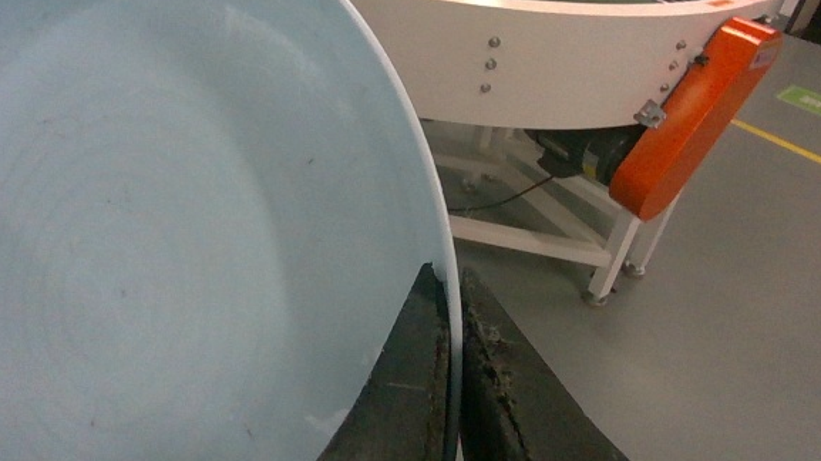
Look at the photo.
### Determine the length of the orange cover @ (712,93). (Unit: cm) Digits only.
43.3

